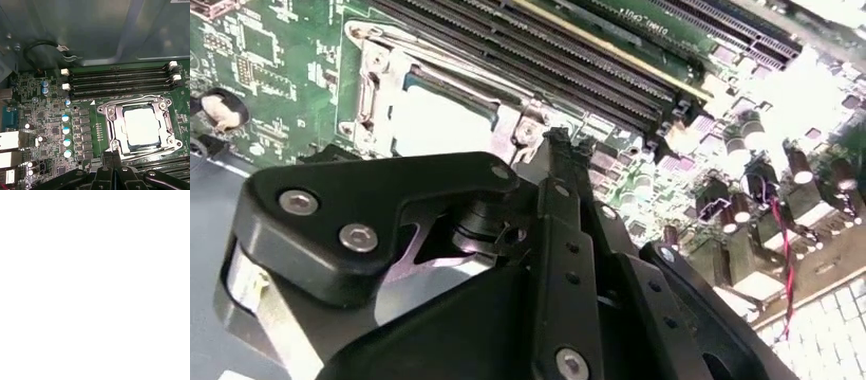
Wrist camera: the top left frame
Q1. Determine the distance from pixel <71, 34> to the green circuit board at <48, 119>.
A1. about 10.4 cm

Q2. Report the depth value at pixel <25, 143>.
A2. about 18.6 cm

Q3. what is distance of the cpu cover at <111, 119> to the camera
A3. about 19.7 cm

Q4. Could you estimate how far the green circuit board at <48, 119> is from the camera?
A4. about 19.7 cm

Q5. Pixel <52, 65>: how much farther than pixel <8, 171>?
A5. about 4.6 cm

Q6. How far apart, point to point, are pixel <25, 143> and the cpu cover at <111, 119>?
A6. about 10.6 cm

